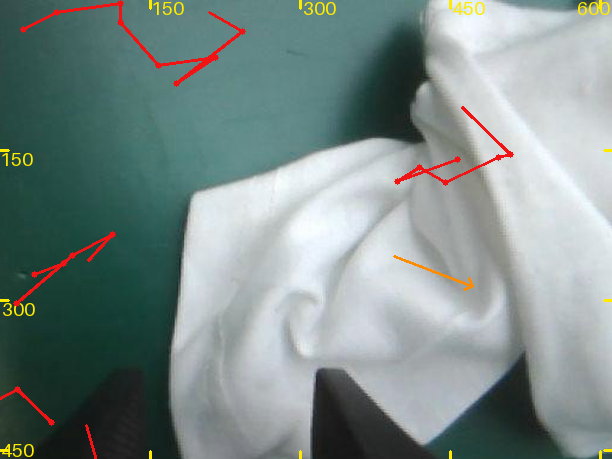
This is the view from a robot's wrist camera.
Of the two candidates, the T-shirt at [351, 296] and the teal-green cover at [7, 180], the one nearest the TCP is the T-shirt.
